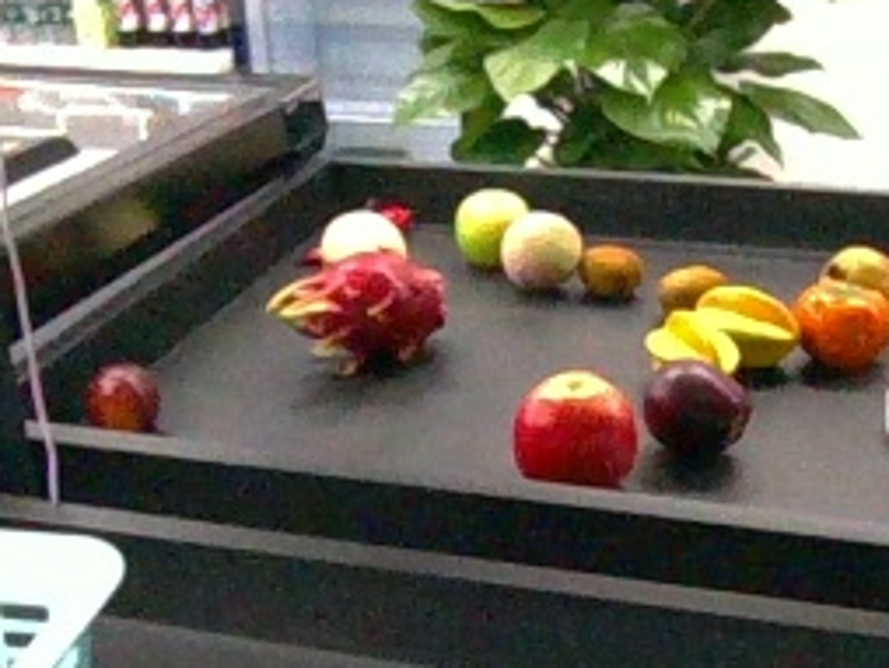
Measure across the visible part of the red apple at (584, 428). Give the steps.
Actual size ≈ 8.9 cm
Endpoints: (516, 428), (635, 428)
Apparent size = 635 - 516 = 119 px
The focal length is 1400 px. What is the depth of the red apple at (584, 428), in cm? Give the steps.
Depth = focal length · actual size / apparent size = 1400 · 8.9 / 119 = 104.7 cm
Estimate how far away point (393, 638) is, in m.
0.848
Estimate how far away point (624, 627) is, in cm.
80.3
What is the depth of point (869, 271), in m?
1.280
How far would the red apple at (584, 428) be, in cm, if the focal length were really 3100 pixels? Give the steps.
Depth = focal length · actual size / apparent size = 3100 · 8.9 / 119 = 231.8 cm
